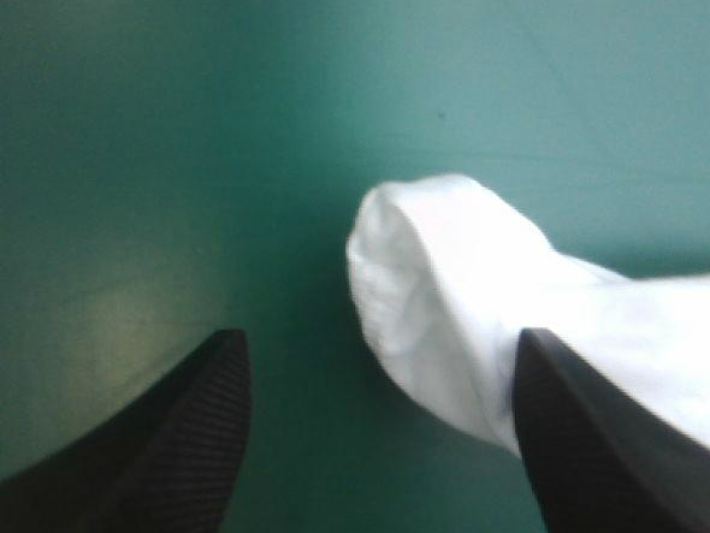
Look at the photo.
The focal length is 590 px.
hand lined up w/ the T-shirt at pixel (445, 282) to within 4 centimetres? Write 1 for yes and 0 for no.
1
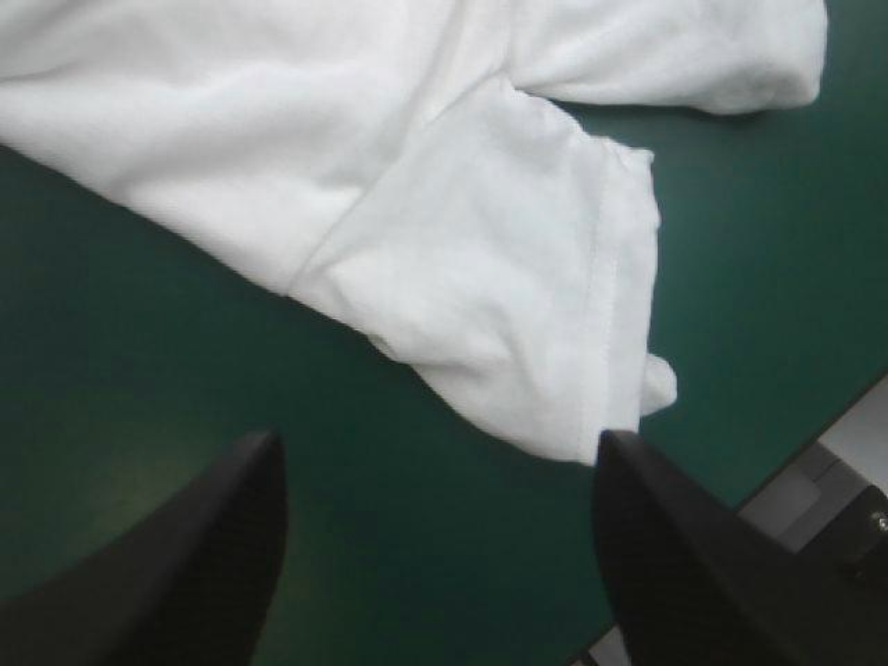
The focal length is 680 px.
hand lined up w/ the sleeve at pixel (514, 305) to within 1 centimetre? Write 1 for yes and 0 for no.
0
